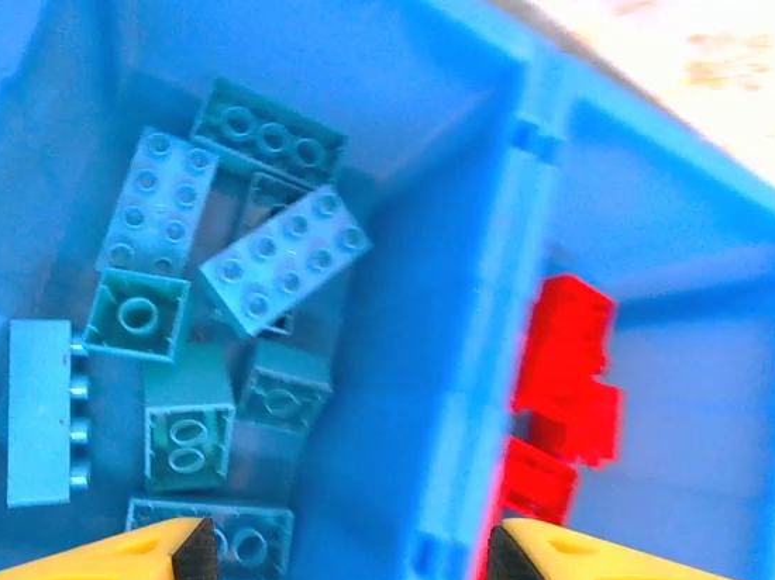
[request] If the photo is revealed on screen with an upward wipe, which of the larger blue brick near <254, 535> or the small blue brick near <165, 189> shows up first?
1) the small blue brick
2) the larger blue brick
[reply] 2) the larger blue brick
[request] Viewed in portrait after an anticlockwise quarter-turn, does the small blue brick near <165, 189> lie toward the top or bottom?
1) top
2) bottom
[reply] 2) bottom
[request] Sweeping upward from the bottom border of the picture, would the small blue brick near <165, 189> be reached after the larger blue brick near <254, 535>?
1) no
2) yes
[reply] 2) yes
